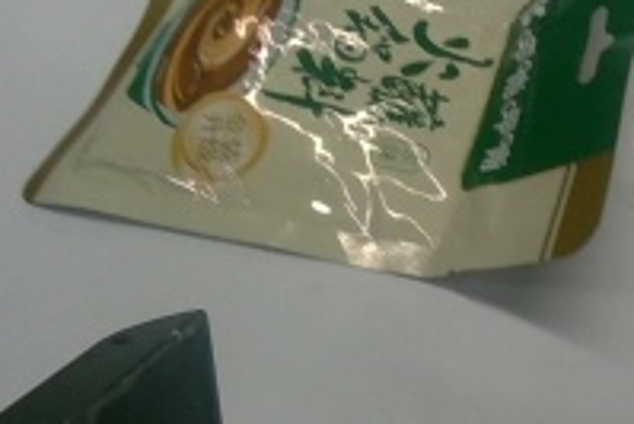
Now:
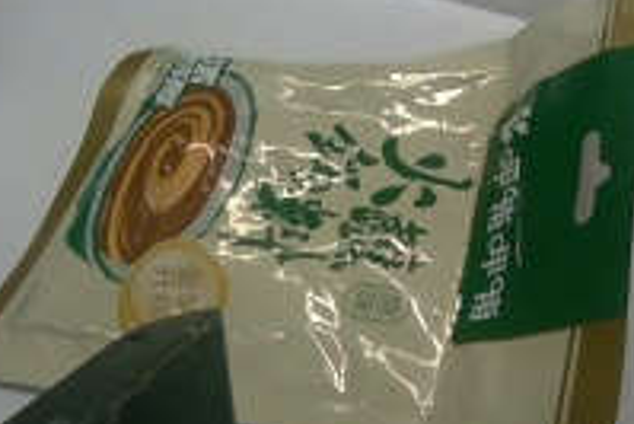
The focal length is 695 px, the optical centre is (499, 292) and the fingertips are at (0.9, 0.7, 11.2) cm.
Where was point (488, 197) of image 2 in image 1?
[506, 71]
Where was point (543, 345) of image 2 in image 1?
[541, 181]
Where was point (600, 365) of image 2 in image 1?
[589, 187]
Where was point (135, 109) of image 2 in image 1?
out of view
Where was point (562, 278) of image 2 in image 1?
[562, 127]
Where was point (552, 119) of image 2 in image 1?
[567, 1]
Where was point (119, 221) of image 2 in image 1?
[175, 77]
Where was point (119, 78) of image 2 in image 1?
out of view
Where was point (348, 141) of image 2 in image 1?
[383, 21]
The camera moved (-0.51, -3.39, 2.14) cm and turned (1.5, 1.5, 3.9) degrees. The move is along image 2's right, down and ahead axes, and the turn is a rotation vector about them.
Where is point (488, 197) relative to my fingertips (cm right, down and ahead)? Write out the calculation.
In image 1: (506, 71)
Lens distortion: small
With the camera's turn undone = (506, 71) rotated by (-1.5, -1.5, -3.9) degrees = (474, 91)
Shift in y = 91 − 197 = -106 px
Pixels from centre = 91 − 292 = -201 px
Depth = (focal length × move down − pixels from centre × move ahead) / shift = (695 × (-3.39) − (-201) × 2.14) / (-106) = (-2356.05 − (-430.14)) / (-106) = -1925.91 / (-106) = 18.2 cm
Right of the camera = (x − centre x) × depth / focal length = (488 − 499) × 18.2 / 695 = -0.3 cm
Down from the camera = (y − centre y) × depth / focal length = (197 − 292) × 18.2 / 695 = -2.5 cm
Offset = (right, down, depth) − fingertips = (-0.3, -2.5, 18.2) − (0.9, 0.7, 11.2) = (-1.2, -3.2, 7.0) cm
Between the fingers? no
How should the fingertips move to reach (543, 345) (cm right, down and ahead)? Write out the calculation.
In image 1: (541, 181)
Lens distortion: small
With the camera's turn undone = (541, 181) rotated by (-1.5, -1.5, -3.9) degrees = (516, 198)
Shift in y = 198 − 345 = -147 px
Pixels from centre = 198 − 292 = -94 px
Depth = (focal length × move down − pixels from centre × move ahead) / shift = (695 × (-3.39) − (-94) × 2.14) / (-147) = (-2356.05 − (-201.16)) / (-147) = -2154.89 / (-147) = 14.7 cm
Right of the camera = (x − centre x) × depth / focal length = (543 − 499) × 14.7 / 695 = 0.9 cm
Down from the camera = (y − centre y) × depth / focal length = (345 − 292) × 14.7 / 695 = 1.1 cm
Offset = (right, down, depth) − fingertips = (0.9, 1.1, 14.7) − (0.9, 0.7, 11.2) = (0.0, 0.4, 3.5) cm
Between the fingers? no
